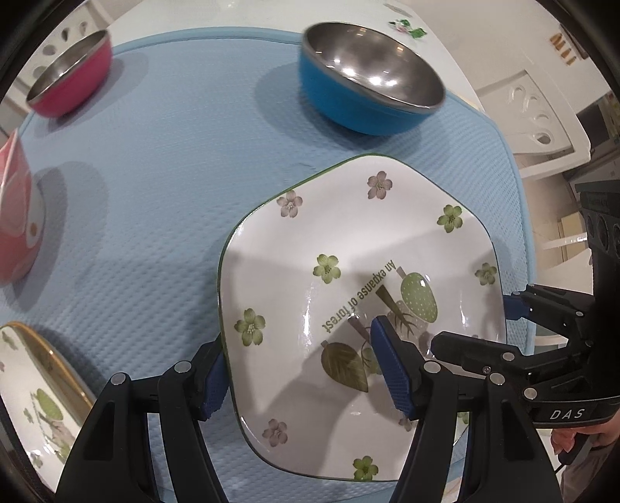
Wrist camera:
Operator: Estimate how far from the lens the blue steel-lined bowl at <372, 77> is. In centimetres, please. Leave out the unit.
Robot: 17.9
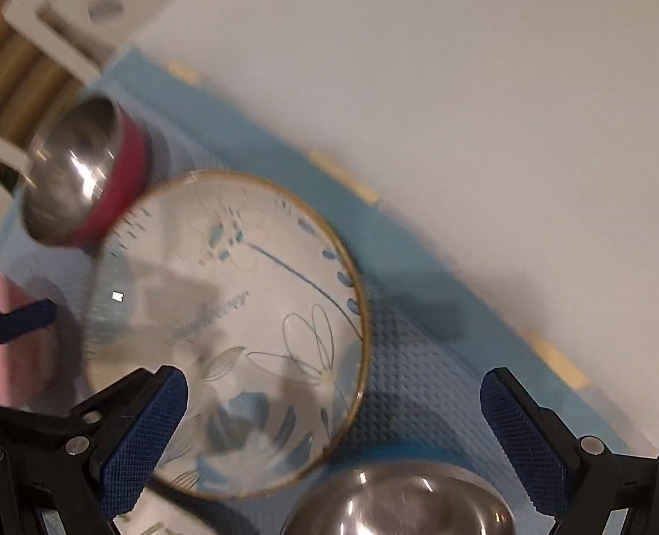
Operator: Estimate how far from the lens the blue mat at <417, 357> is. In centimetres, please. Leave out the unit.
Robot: 18.5
